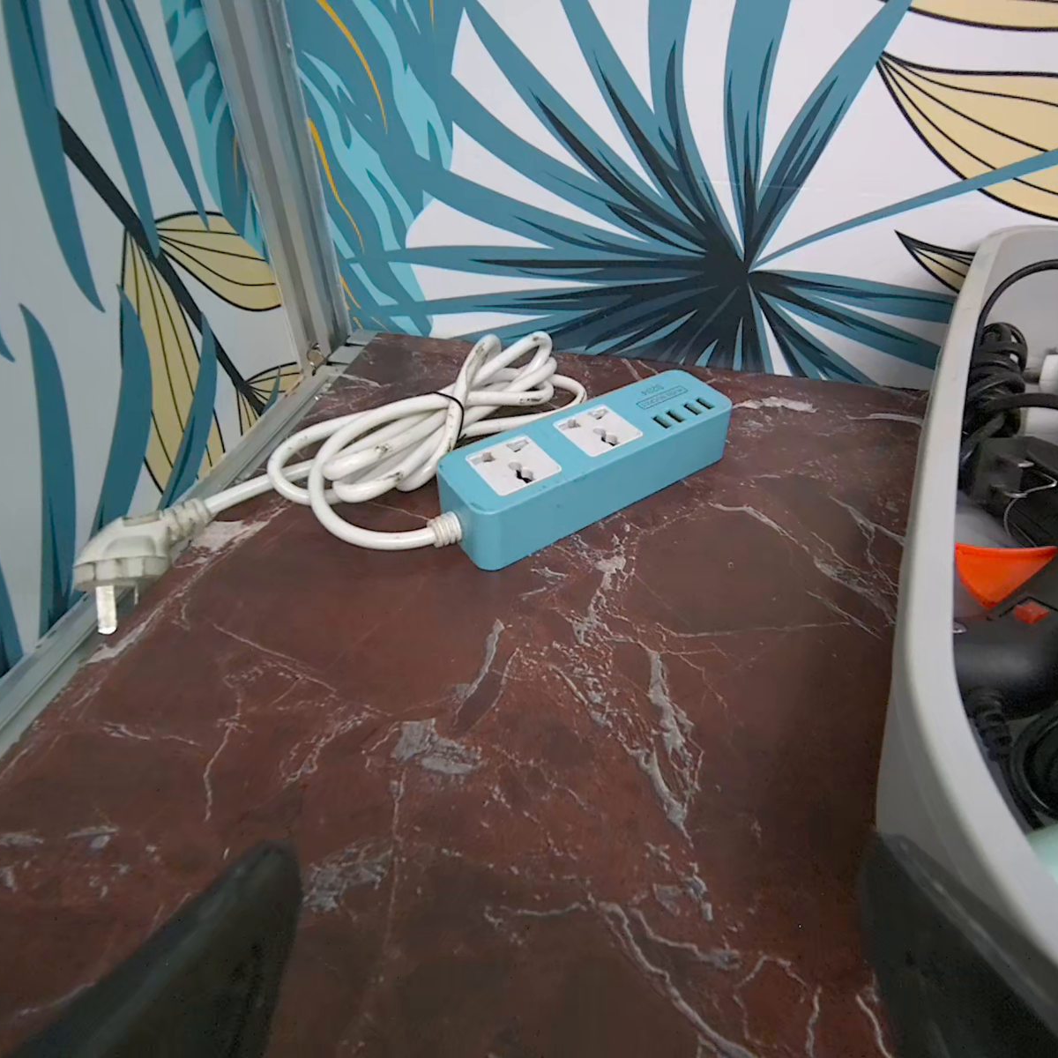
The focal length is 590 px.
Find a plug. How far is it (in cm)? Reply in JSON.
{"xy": [130, 553], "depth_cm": 25.4}
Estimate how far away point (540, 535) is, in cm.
27.2
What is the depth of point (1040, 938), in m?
0.090
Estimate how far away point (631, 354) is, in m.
0.456
